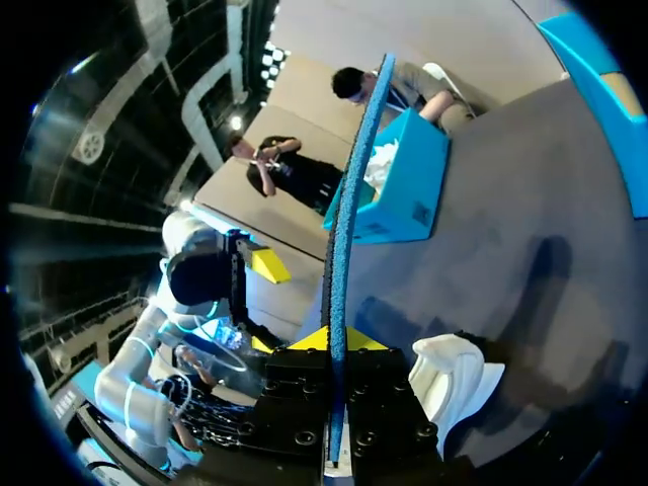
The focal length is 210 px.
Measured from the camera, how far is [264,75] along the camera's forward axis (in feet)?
11.68

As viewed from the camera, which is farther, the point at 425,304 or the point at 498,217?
the point at 425,304

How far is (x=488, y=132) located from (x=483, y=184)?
0.15m

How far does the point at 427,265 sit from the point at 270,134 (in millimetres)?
2288

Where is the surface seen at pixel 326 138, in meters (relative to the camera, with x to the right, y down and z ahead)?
(-0.141, -1.298, 2.258)

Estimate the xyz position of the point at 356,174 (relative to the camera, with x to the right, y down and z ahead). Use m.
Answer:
(0.007, -0.029, 0.081)

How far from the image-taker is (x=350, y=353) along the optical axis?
83 mm

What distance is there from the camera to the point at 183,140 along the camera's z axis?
3523 millimetres

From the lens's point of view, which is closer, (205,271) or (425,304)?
(205,271)

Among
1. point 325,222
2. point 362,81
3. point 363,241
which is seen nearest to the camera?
point 363,241

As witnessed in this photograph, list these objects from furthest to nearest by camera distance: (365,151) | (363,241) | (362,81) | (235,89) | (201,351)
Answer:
(235,89) → (201,351) → (362,81) → (363,241) → (365,151)

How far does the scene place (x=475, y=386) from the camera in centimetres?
16.0

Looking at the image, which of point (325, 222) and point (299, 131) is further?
point (299, 131)

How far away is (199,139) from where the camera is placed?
12.981 feet

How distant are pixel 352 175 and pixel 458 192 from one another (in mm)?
397

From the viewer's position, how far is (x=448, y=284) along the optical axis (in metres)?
0.33

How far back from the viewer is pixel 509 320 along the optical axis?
195 mm

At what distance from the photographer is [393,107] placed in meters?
1.00

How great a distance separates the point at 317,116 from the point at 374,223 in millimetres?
2241

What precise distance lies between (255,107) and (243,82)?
2.788ft

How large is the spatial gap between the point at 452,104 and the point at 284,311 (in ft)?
6.76

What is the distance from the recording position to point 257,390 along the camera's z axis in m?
2.02

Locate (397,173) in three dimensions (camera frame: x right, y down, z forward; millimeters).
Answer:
(116, -149, 392)
